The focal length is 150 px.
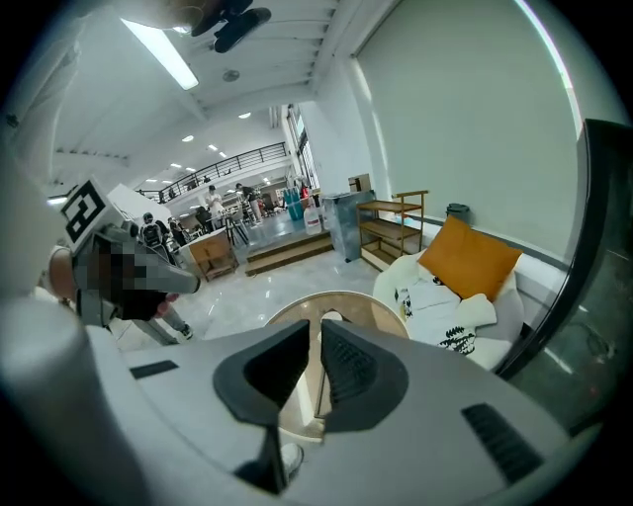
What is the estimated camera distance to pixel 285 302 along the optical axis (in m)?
1.43

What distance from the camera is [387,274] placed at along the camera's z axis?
994mm

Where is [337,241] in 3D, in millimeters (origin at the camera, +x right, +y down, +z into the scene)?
(290, -96, 1960)

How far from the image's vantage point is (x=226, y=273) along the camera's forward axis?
245.9 cm

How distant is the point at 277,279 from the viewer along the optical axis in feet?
6.20

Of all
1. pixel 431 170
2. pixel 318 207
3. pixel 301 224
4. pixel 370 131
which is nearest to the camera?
pixel 431 170

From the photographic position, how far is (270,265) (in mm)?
2165

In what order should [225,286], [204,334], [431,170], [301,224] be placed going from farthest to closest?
[301,224], [225,286], [204,334], [431,170]

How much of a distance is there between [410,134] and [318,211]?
1.96 meters

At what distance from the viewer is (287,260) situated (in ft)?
7.27

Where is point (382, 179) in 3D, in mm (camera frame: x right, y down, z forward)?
(787, -825, 1589)

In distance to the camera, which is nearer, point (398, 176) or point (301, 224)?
point (398, 176)

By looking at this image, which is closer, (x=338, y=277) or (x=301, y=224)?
(x=338, y=277)

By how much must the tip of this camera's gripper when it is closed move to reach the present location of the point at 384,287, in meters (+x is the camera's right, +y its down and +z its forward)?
(0.462, 0.203, 0.819)

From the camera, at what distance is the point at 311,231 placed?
2593 mm

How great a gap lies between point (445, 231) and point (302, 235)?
2.15 m

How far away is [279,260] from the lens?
7.255 ft

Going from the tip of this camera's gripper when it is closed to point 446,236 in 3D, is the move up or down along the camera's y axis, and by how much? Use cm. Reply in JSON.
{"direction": "up", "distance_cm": 13.1}

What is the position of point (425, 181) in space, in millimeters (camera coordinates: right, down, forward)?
(1028, -633, 1139)

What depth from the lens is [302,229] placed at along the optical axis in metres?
2.94

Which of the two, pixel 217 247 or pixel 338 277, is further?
pixel 217 247

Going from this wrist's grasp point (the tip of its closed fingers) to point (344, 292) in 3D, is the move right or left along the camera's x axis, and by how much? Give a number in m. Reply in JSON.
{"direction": "right", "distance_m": 0.148}

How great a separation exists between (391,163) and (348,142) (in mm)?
697

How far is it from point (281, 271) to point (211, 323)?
110.2cm

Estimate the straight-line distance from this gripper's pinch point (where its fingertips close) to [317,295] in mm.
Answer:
660

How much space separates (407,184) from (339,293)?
55.40 inches

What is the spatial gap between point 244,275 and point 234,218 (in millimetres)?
1181
